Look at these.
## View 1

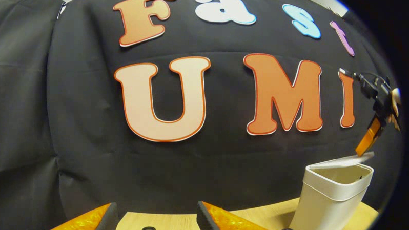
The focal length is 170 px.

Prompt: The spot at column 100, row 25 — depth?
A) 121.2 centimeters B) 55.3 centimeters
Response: B

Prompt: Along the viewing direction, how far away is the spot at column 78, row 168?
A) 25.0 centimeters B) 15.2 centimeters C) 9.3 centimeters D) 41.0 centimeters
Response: D

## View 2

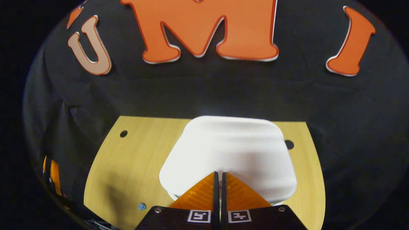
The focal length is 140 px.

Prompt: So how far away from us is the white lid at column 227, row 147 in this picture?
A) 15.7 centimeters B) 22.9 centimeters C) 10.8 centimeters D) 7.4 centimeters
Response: B

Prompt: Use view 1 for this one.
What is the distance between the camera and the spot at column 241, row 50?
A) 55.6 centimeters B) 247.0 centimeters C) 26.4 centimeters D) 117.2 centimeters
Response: A

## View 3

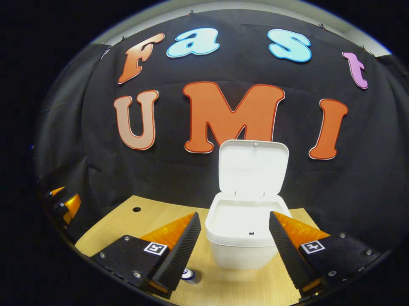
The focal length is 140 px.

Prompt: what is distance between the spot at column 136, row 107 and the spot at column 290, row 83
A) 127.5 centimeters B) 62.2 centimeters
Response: B

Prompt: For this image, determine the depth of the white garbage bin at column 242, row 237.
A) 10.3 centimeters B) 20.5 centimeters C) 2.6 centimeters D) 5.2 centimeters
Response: B

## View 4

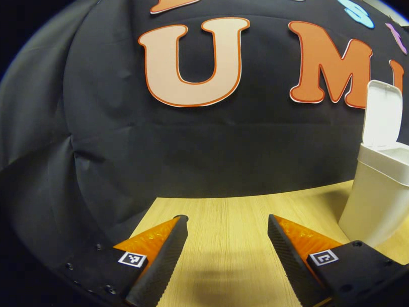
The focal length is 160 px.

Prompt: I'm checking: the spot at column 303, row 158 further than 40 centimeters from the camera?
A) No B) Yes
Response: B

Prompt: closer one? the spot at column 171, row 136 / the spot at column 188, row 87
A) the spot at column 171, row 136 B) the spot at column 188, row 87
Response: B

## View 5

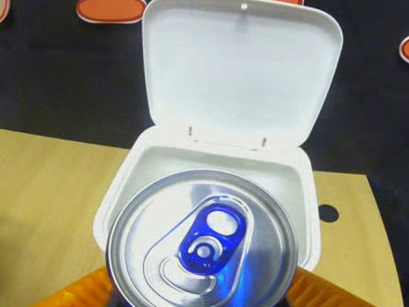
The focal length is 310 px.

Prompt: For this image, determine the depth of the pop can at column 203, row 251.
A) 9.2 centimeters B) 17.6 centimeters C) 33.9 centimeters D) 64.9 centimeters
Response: A

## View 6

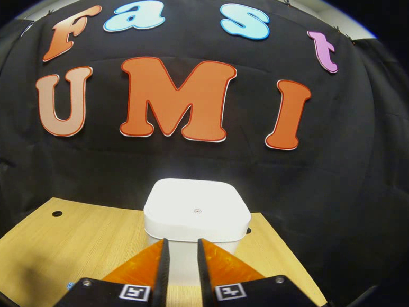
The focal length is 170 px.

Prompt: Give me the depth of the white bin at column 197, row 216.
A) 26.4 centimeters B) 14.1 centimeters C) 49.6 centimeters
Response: A

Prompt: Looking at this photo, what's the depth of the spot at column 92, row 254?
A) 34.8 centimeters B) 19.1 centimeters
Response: A

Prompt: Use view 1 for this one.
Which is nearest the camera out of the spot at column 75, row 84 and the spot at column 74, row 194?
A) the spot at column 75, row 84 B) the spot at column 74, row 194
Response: B

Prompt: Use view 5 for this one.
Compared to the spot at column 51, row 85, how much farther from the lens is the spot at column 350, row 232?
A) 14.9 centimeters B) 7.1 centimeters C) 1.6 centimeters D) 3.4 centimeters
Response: B

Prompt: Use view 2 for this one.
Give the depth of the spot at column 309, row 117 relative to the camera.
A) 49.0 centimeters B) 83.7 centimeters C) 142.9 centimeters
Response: A

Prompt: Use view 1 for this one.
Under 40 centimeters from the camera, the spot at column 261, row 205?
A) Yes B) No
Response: B

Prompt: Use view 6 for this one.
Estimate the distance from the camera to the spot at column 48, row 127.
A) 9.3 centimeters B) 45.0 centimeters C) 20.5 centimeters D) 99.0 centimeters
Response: B

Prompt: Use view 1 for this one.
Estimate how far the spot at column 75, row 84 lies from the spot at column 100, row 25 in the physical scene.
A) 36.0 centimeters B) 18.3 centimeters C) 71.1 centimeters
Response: A

